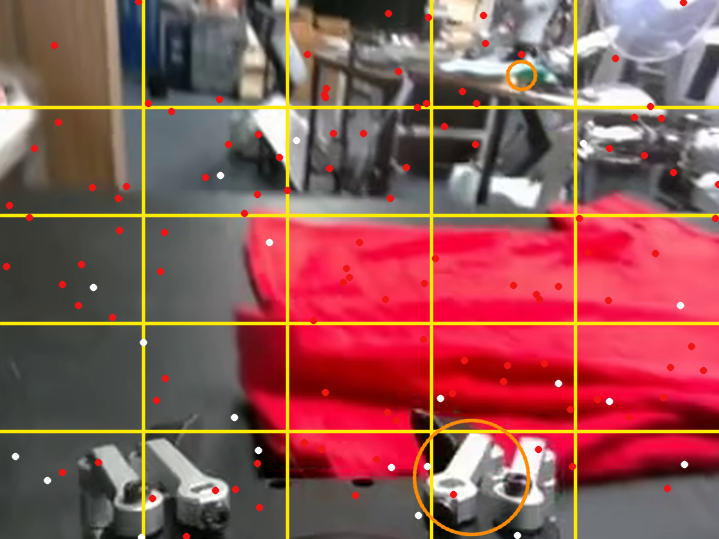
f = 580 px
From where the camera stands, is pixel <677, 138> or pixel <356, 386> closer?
Pixel <356, 386>, it seems.
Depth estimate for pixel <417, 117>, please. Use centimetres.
About 407 cm from the camera.
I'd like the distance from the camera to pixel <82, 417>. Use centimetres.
Pixel <82, 417> sits about 24 cm away.
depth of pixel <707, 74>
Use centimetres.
190 cm or so.
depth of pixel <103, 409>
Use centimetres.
I'd say 25 cm.
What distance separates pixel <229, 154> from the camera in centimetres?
About 383 cm from the camera.
